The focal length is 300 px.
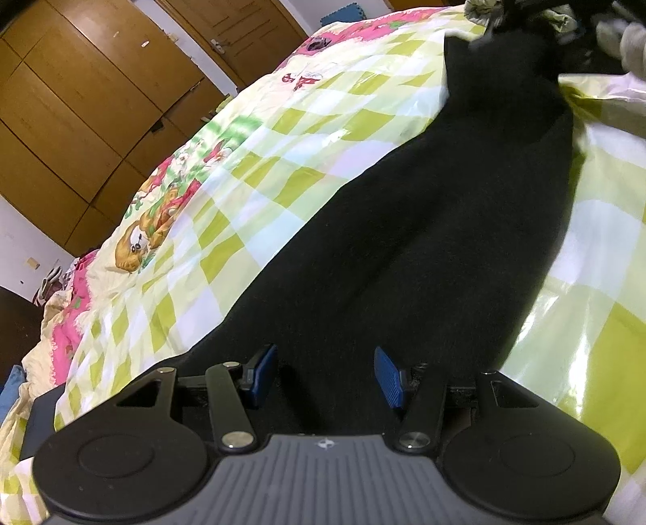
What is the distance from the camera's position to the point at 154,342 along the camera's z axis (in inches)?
11.92

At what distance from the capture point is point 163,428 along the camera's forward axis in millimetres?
58

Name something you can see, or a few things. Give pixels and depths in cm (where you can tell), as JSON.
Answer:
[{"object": "wooden wardrobe", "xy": [81, 101]}, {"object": "checkered bedspread", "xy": [250, 161], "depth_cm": 45.9}]

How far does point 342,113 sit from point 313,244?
0.281 metres

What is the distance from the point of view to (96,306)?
0.621 m

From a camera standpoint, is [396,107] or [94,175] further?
[94,175]

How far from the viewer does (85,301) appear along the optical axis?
0.747 metres

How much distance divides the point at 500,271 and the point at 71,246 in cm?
254.1

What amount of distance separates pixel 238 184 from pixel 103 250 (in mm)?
758

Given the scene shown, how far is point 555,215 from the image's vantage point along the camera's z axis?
0.131 meters

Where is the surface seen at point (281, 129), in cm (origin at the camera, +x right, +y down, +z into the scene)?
(-7.8, -26.5, 47.8)

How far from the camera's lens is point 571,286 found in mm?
109

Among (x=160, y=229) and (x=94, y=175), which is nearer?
(x=160, y=229)

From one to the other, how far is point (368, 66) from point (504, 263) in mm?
478

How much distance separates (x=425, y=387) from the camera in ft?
0.277

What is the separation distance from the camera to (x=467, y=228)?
0.158 m

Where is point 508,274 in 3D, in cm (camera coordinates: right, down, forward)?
(9.3, -0.4, 13.3)

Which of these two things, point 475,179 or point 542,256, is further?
point 475,179
